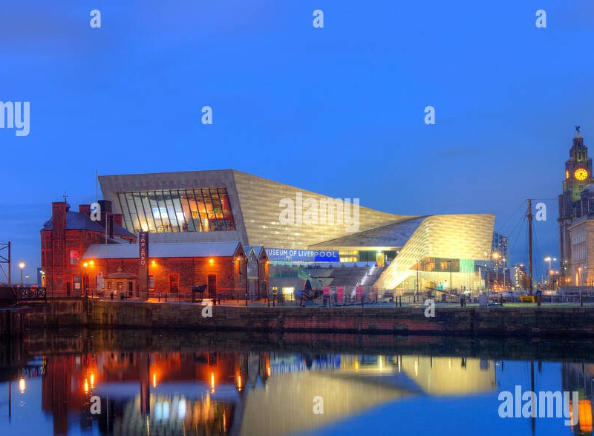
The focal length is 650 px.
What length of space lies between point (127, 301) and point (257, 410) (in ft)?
111

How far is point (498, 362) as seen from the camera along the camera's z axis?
31.5 metres

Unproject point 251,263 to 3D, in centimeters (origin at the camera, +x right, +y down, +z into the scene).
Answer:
(-434, 434, 6165)

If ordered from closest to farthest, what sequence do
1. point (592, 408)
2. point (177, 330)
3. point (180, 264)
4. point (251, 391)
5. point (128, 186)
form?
1. point (592, 408)
2. point (251, 391)
3. point (177, 330)
4. point (180, 264)
5. point (128, 186)

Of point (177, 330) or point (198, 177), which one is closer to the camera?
point (177, 330)

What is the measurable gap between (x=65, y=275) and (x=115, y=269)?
18.2 feet

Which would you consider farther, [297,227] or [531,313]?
[297,227]

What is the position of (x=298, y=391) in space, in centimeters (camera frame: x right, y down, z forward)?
(4, 658, 2430)

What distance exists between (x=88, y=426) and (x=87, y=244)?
47.1 m

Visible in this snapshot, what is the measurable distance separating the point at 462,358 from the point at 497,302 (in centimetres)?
1565

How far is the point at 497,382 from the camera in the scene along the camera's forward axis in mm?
25751

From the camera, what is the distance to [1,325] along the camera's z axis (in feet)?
150

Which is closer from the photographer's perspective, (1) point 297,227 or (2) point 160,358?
(2) point 160,358

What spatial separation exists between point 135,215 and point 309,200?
1953 centimetres

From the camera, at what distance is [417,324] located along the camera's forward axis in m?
43.4

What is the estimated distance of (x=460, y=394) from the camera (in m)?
23.5

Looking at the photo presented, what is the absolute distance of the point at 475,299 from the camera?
168 ft

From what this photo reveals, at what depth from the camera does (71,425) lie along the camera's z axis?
19.4 metres

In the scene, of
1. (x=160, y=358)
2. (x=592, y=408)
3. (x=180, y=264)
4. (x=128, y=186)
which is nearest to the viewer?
(x=592, y=408)

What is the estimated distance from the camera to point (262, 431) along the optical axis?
18.3m

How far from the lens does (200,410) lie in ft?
69.3

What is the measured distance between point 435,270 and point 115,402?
51.4m

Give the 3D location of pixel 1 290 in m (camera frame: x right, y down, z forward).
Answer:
(-22.03, 5.45, 48.72)
